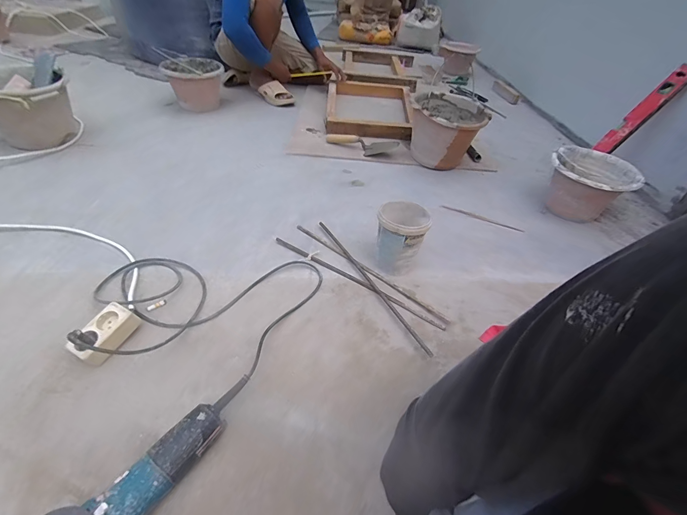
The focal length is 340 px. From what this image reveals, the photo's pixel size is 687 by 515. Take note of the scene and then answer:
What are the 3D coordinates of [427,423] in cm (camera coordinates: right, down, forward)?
(7.5, 14.7, 29.5)

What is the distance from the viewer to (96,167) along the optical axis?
3.666 ft

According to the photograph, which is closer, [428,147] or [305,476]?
[305,476]

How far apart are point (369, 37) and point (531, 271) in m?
2.349

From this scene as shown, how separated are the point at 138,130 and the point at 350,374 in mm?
1242

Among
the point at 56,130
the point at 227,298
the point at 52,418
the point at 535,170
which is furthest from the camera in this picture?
the point at 535,170

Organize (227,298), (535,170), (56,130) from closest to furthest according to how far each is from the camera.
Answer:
(227,298), (56,130), (535,170)

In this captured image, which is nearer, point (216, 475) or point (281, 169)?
point (216, 475)

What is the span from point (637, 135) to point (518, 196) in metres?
0.438

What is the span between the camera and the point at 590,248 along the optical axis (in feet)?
3.122

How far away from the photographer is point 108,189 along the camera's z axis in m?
1.036

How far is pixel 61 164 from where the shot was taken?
3.598 ft

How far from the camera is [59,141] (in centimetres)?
107.7

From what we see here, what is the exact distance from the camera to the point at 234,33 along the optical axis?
1308 millimetres

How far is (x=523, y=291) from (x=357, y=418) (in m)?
0.508

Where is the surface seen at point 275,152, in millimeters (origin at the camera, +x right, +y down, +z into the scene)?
(-244, -380, 1237)

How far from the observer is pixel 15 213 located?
0.892m

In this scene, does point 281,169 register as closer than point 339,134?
Yes

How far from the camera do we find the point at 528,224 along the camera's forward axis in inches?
40.09

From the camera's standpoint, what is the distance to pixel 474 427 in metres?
0.229

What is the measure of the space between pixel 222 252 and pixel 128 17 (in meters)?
1.644

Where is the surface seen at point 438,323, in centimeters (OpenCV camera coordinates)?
(20.5, 14.2, 71.9)

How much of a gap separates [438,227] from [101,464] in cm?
86.4
